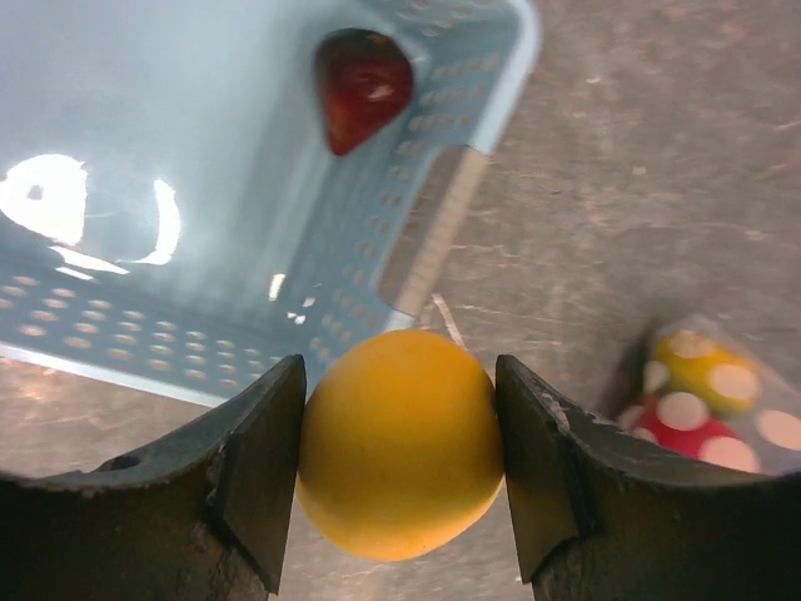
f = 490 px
Q: Hey, how wide's the red fruit at (366, 78)?
A: 0.045 meters
Q: Judging from the image, how far is the light-blue basket at (190, 241) from the red fruit at (366, 78)?
A: 0.121 meters
Q: i need the depth for the light-blue basket
A: 0.252 meters
